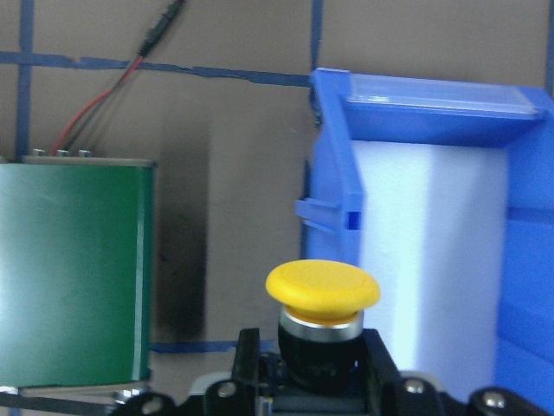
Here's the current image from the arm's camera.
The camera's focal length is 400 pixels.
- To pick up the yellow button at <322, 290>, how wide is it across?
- Approx. 0.040m
